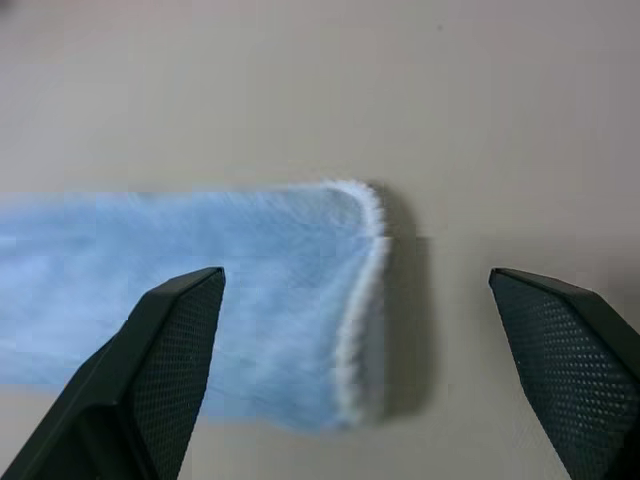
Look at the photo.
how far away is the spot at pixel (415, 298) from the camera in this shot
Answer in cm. I'd estimate 13.8 centimetres.
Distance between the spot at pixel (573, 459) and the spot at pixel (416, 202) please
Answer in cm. Just about 9.9 centimetres.
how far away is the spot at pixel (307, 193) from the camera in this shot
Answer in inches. It's about 6.5 inches away.
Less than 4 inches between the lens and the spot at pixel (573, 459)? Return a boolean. True
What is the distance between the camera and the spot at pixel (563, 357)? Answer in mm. The spot at pixel (563, 357) sits about 73 millimetres away.
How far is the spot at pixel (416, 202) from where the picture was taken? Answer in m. Somewhere near 0.153 metres.
